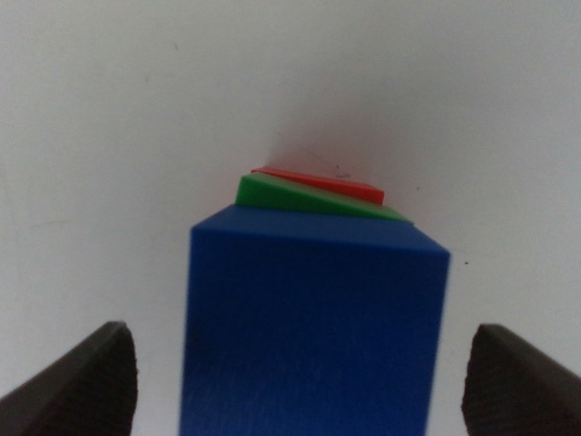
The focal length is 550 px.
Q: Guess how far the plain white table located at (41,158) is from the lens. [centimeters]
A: Roughly 24.3 centimeters from the viewpoint.
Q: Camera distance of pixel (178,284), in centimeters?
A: It's 24.9 centimeters away.
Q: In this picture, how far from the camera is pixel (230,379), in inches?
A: 5.3 inches or so.
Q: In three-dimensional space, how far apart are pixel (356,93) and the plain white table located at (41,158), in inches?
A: approx 5.7 inches
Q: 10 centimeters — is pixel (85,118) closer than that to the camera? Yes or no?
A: no
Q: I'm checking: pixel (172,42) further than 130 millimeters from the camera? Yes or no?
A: yes
